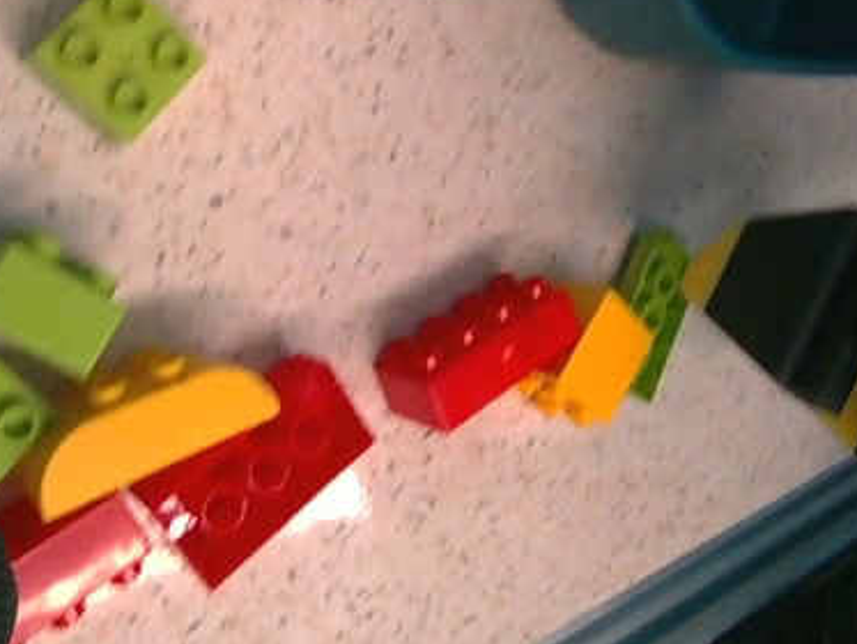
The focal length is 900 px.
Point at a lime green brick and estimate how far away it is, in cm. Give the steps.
Location: (118, 60)
Endpoints: (73, 14), (164, 105)
Size in pixels = √((164 − 73)² + (105 − 14)²) = 129 px
Real size ≈ 3.0 cm
Depth = focal length × real size / size in pixels = 900 × 3.0 / 129 = 20.9 cm
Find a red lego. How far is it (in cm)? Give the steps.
Location: (511, 330)
Endpoints: (390, 407), (567, 295)
Size in pixels = √((567 − 390)² + (407 − 295)²) = 209 px
Real size ≈ 6.9 cm
Depth = focal length × real size / size in pixels = 900 × 6.9 / 209 = 29.7 cm
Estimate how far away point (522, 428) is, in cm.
33.4
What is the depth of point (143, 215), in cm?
24.9
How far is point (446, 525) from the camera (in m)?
0.316
